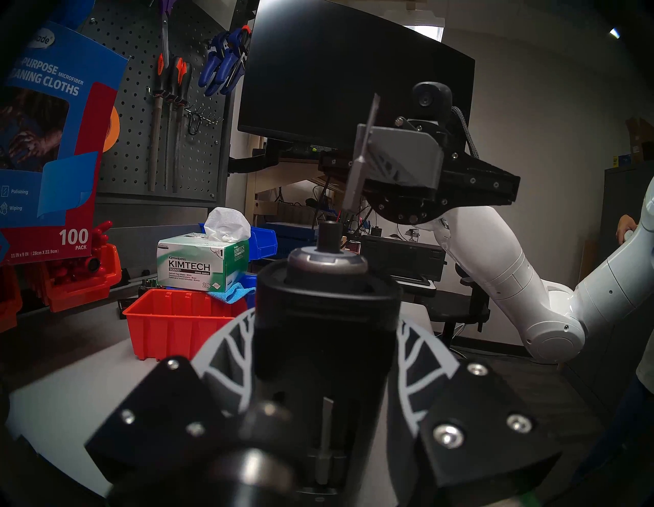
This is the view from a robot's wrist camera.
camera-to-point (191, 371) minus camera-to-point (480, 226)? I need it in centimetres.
-22.3 centimeters

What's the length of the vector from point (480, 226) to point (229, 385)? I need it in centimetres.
32.5 centimeters

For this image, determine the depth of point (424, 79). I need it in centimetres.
58.4 centimeters

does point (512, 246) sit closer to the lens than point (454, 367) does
no

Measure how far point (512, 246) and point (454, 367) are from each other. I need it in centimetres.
30.0 centimeters

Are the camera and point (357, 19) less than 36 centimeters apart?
no

